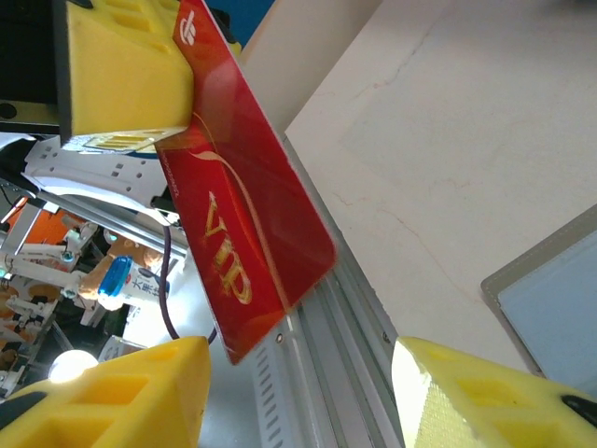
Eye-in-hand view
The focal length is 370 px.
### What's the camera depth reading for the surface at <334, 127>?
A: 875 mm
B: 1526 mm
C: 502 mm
C

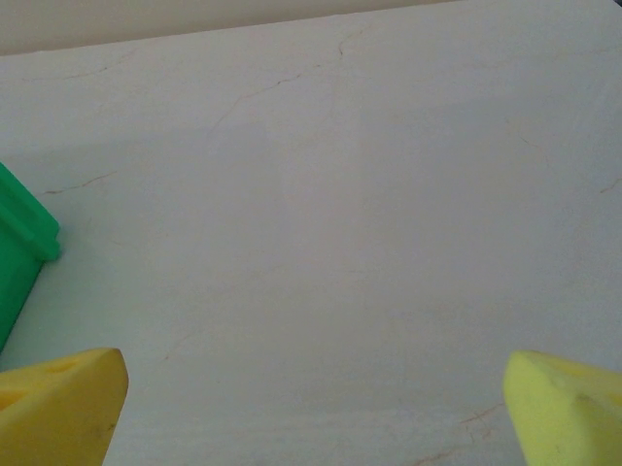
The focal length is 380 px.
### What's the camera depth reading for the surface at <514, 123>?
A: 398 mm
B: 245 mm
B

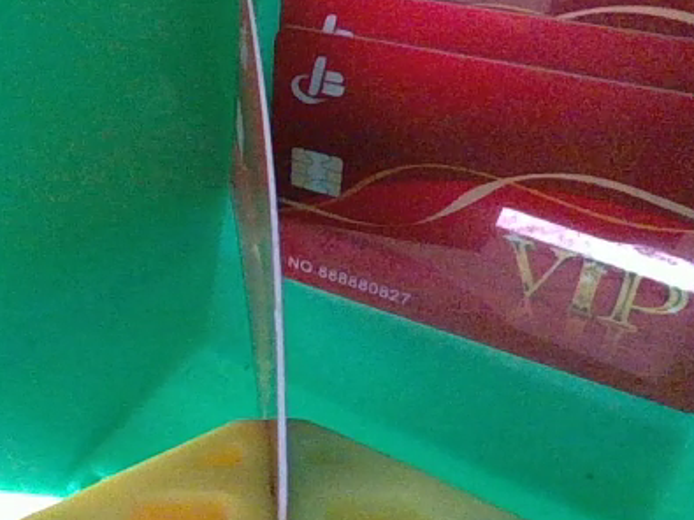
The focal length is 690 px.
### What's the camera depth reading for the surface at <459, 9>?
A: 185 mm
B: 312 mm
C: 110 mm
C

